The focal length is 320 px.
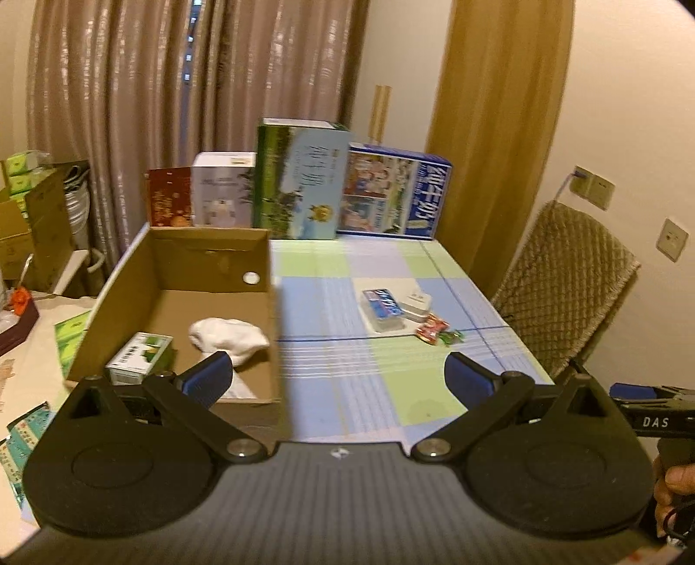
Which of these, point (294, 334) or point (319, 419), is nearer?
point (319, 419)

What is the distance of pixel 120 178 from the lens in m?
1.350

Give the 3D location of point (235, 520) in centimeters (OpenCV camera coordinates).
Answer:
(-1.7, 4.0, 3.9)

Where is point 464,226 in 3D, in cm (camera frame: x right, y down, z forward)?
(41.7, -16.3, 102.1)

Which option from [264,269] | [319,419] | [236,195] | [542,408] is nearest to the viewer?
[542,408]

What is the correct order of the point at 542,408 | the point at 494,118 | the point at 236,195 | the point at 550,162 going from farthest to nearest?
the point at 550,162 → the point at 494,118 → the point at 236,195 → the point at 542,408

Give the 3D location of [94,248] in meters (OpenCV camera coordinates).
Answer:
(-1.374, -0.148, 1.431)

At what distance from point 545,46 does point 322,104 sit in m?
1.093

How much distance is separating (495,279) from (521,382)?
4.110ft

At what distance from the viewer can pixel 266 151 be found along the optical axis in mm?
639

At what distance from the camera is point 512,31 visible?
2.154 ft

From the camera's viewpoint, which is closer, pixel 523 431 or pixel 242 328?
pixel 523 431

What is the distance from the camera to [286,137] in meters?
0.631

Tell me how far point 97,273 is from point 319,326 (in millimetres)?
1496

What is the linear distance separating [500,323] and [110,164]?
180.8 cm

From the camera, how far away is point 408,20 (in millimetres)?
844

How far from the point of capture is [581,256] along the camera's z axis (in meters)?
0.785

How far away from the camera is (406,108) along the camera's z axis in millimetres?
941

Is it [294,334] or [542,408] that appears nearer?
[542,408]

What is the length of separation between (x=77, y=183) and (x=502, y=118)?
1.734 m

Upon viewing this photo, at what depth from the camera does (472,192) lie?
953 millimetres

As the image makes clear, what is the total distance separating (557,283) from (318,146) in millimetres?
832

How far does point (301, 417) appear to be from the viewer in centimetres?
38.5
